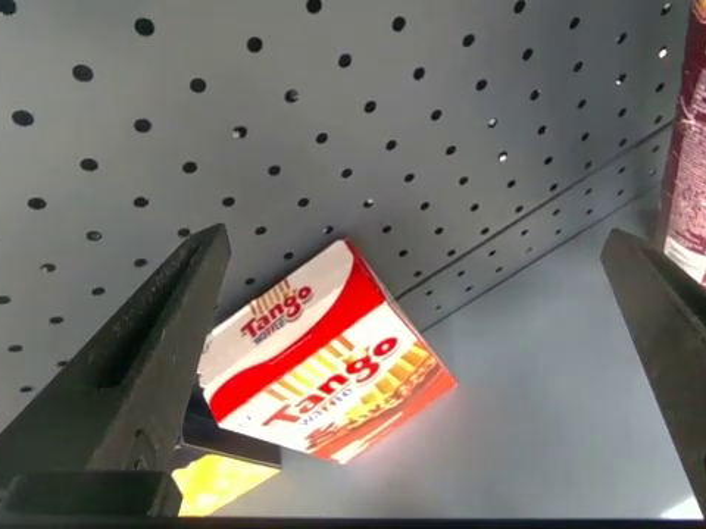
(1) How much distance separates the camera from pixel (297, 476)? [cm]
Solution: 34.1 centimetres
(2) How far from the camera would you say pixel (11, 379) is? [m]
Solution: 0.242 metres
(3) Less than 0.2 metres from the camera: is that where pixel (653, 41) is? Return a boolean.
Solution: false
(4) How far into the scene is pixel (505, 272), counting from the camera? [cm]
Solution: 34.6 centimetres
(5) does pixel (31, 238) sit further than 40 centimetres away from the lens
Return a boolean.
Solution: false
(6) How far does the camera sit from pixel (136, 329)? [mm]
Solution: 90 millimetres
